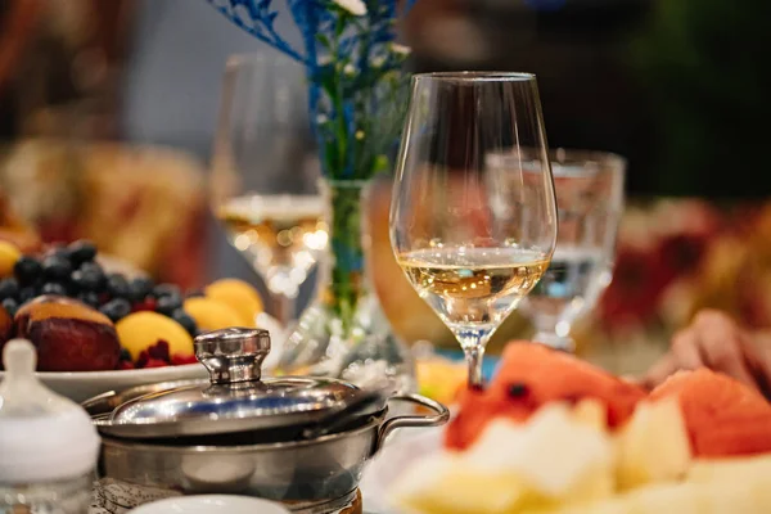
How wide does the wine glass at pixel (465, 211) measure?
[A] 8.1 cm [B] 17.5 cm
A
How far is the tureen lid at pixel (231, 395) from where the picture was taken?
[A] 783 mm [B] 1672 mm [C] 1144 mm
A
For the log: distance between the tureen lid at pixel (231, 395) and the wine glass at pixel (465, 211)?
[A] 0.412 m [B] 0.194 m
B
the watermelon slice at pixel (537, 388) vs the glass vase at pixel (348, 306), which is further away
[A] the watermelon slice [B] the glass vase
B
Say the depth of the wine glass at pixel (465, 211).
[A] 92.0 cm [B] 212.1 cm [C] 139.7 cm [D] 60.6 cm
A
